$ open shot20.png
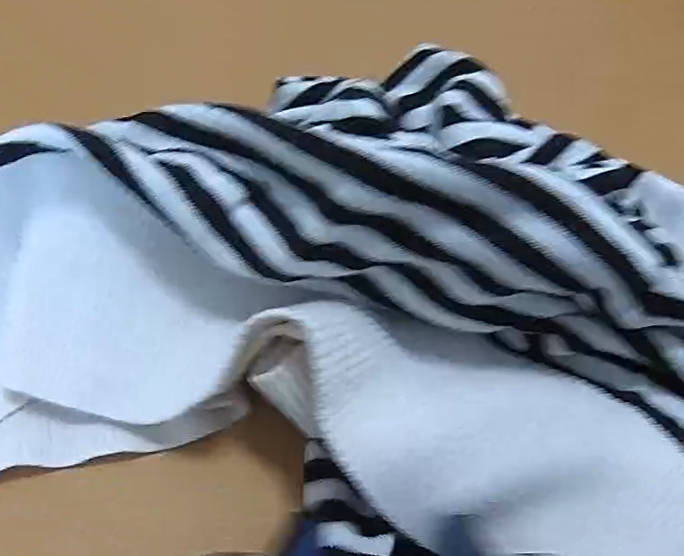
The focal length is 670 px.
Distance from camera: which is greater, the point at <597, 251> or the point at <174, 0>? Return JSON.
{"value": "point at <174, 0>"}
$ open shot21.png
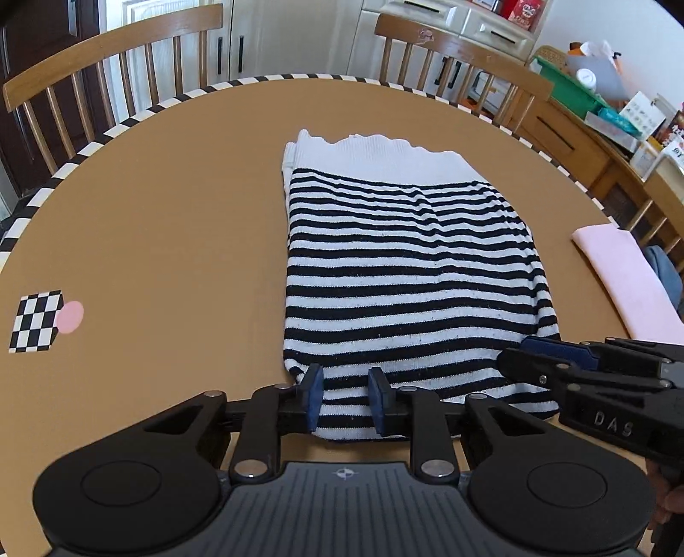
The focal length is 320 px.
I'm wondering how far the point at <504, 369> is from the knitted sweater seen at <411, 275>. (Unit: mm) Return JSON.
{"value_mm": 89}
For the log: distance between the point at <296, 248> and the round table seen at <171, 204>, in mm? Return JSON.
{"value_mm": 123}
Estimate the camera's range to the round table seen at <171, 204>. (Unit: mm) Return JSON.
{"value_mm": 232}
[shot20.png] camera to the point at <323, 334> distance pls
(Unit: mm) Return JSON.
{"value_mm": 156}
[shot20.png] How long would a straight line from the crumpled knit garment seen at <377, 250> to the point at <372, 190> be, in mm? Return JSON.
{"value_mm": 15}
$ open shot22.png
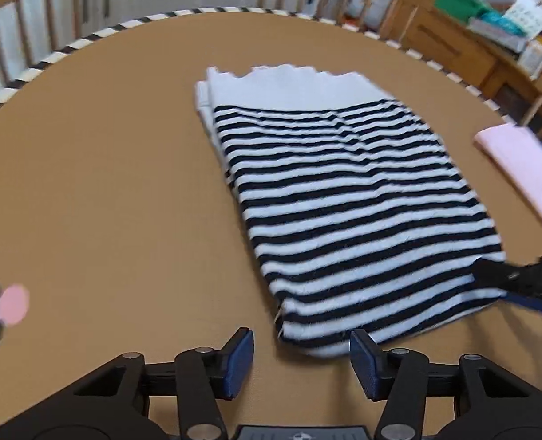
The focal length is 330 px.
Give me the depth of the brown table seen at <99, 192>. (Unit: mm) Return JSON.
{"value_mm": 214}
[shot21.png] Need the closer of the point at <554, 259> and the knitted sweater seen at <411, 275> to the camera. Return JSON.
{"value": "knitted sweater seen at <411, 275>"}
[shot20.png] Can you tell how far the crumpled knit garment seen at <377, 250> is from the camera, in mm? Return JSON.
{"value_mm": 167}
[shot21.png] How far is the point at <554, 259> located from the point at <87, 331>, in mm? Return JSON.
{"value_mm": 427}
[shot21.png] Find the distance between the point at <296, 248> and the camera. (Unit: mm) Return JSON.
{"value_mm": 210}
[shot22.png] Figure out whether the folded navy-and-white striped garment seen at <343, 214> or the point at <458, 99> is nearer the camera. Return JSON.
{"value": "folded navy-and-white striped garment seen at <343, 214>"}
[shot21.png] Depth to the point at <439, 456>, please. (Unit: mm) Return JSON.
{"value_mm": 63}
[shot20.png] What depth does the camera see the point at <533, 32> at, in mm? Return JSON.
{"value_mm": 348}
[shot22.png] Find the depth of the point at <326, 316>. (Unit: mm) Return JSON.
{"value_mm": 183}
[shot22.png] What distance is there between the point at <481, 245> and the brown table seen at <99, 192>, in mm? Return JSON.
{"value_mm": 300}
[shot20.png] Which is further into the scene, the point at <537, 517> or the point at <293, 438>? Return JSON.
{"value": "point at <293, 438>"}
